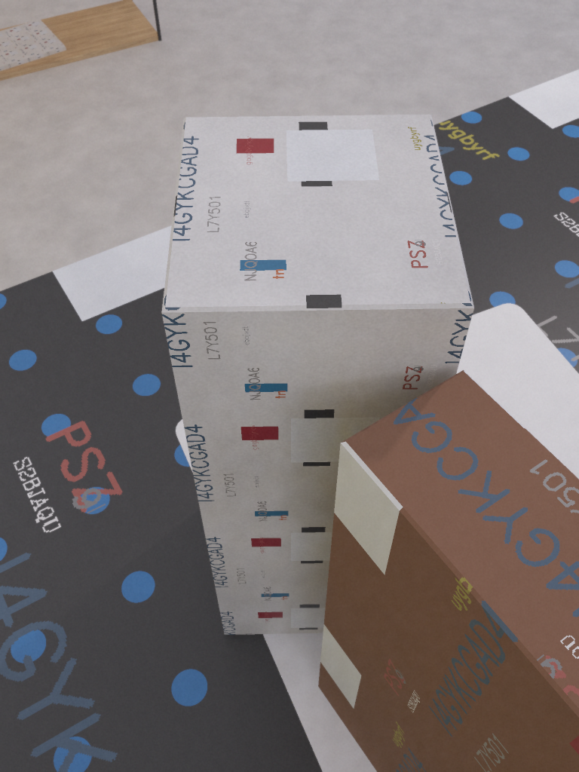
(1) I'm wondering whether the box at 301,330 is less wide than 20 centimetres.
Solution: Yes.
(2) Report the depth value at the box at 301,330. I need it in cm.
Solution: 17.2
